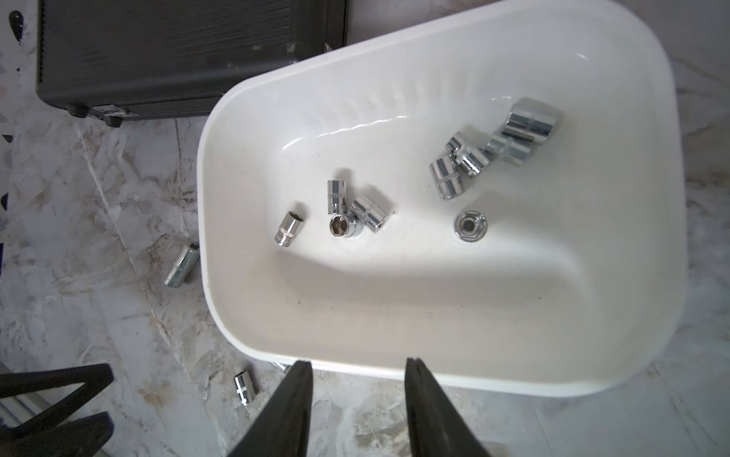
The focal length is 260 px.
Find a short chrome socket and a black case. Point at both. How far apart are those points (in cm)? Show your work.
Short chrome socket: at (292, 221), depth ≈ 20.9 cm
Black case: at (135, 59), depth ≈ 20.3 cm
Difference across the image ≈ 17.2 cm
Depth difference = 20.9 - 20.3 = 0.6 cm
Total distance = √(difference across the image² + depth difference²) = √(17.2² + 0.6²) = 17.2 cm
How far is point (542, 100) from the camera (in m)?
0.160
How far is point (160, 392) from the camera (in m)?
0.285
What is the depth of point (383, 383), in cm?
20.3
